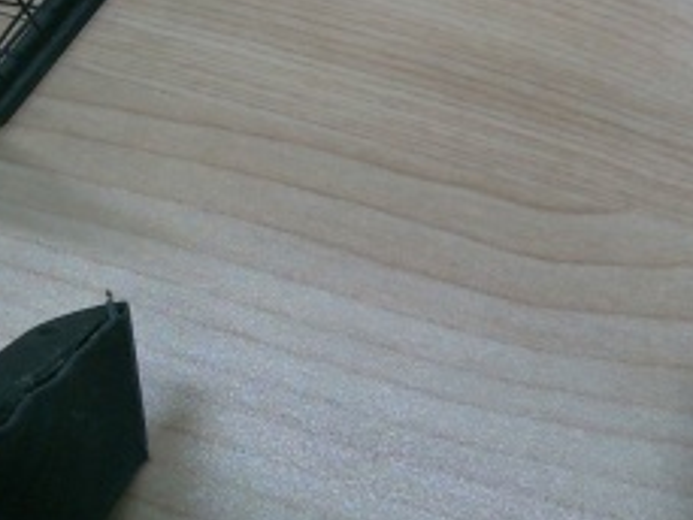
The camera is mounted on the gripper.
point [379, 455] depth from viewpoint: 9.6 centimeters
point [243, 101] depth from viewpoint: 13.0 centimeters
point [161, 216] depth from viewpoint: 11.9 centimeters
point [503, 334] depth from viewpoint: 10.3 centimeters
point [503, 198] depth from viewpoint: 11.5 centimeters
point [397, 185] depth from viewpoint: 11.8 centimeters
